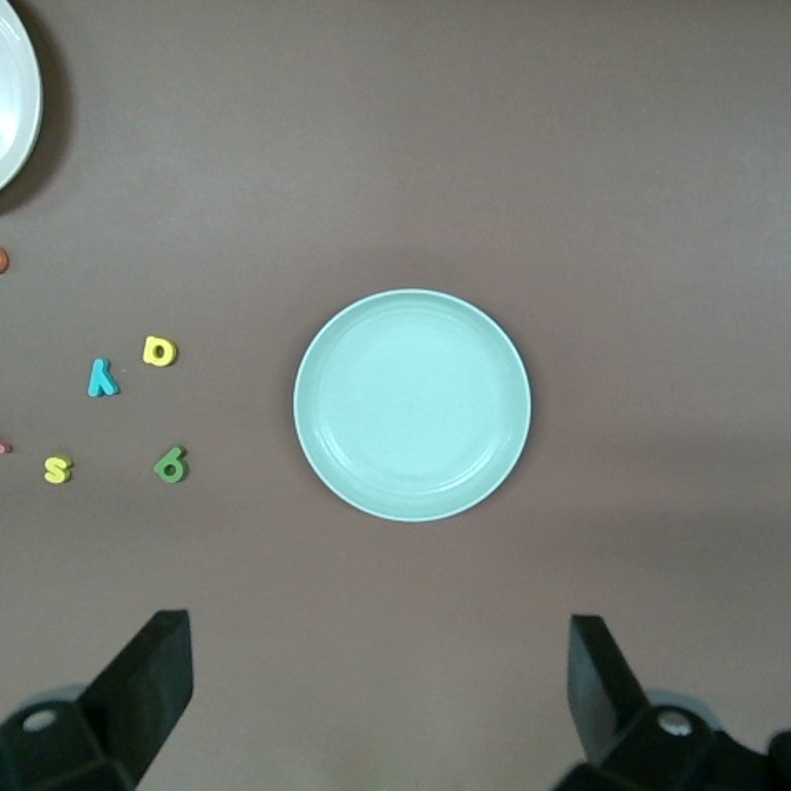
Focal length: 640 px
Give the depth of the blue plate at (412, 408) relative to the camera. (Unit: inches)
22.0 inches
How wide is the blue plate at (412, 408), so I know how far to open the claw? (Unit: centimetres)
19.9 centimetres
